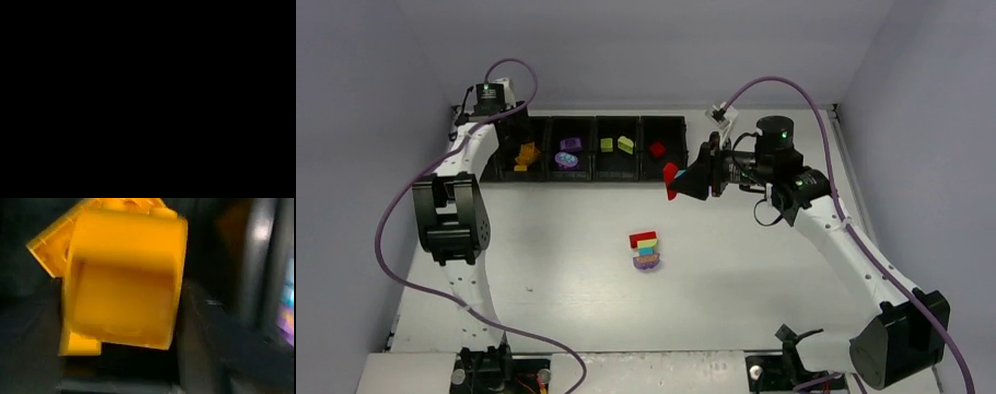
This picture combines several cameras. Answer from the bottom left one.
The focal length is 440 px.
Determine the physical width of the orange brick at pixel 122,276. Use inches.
1.3 inches
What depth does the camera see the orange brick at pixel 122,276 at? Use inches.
5.0 inches
